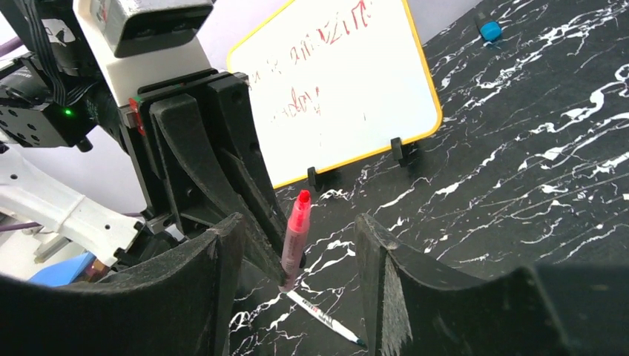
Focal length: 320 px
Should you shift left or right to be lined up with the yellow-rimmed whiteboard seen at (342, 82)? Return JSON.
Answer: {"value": "right"}
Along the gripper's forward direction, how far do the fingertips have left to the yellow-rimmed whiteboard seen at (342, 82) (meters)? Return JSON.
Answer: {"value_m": 0.336}
